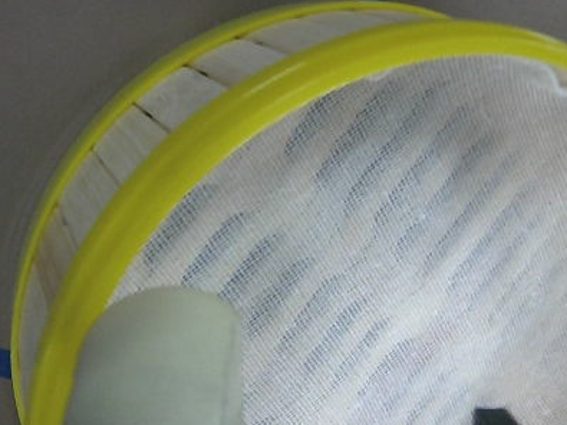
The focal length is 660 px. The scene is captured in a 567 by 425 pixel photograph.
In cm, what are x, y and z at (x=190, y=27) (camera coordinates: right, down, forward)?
(-2.8, -5.6, 19.7)

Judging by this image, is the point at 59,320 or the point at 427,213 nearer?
the point at 59,320

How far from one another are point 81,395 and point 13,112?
0.093 meters

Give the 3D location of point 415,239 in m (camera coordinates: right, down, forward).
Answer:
(0.044, 0.009, 0.228)

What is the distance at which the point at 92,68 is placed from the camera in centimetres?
18.9

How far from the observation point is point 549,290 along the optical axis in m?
0.256

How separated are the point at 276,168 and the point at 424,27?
0.058 meters

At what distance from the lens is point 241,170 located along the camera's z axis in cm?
19.0

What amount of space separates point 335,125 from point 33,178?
9.1 centimetres

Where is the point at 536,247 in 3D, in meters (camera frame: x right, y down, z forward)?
(0.091, 0.013, 0.247)

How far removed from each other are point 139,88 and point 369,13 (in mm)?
70

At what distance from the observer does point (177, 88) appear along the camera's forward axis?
0.175 meters

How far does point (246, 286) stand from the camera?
0.208m

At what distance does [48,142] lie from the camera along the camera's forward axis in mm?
191

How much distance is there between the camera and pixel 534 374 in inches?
10.46

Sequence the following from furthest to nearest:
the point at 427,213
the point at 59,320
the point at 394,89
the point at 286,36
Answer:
the point at 427,213 → the point at 394,89 → the point at 286,36 → the point at 59,320

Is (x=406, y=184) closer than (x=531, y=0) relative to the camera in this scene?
Yes

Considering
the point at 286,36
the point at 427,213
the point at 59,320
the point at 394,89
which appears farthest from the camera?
the point at 427,213

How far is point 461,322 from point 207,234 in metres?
0.108

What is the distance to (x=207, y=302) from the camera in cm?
13.6

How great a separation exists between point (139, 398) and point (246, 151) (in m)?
0.085

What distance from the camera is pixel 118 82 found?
0.193m

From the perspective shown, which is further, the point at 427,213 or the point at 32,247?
the point at 427,213
